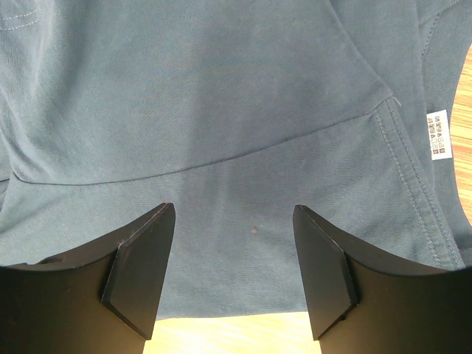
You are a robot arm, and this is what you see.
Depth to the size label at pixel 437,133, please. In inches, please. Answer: Roughly 6.4 in.
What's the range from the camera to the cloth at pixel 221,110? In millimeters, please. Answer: Looks like 174 mm.
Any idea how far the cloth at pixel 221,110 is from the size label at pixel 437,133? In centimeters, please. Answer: Around 12.5 cm.
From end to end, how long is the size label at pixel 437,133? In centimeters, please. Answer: close to 2.7 cm
